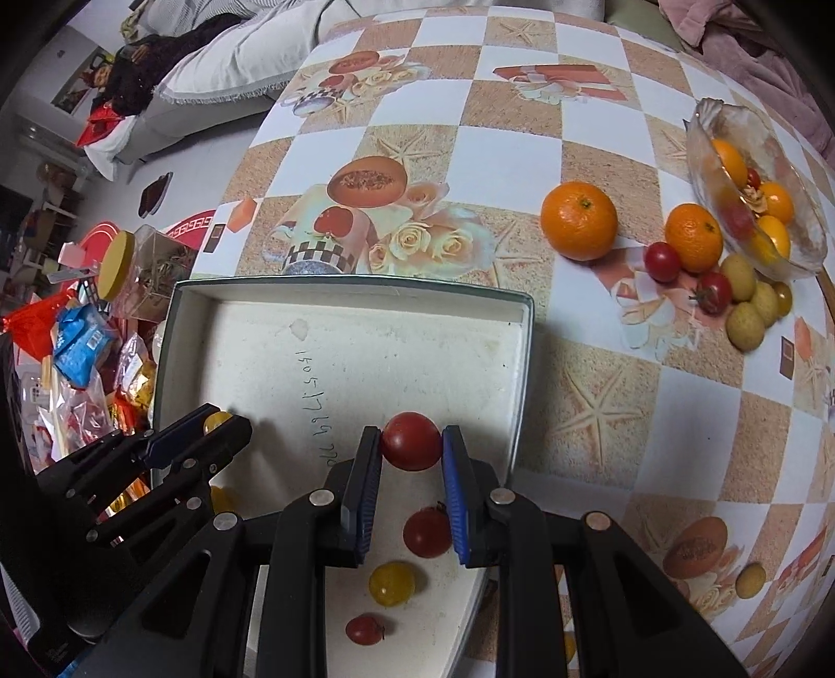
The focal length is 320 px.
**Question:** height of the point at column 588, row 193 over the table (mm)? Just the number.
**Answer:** 31

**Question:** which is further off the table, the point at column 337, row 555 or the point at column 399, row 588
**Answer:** point at column 337, row 555

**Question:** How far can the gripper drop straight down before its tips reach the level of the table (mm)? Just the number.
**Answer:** 18

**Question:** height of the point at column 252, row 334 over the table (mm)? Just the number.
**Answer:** 0

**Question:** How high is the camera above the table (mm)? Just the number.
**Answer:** 148

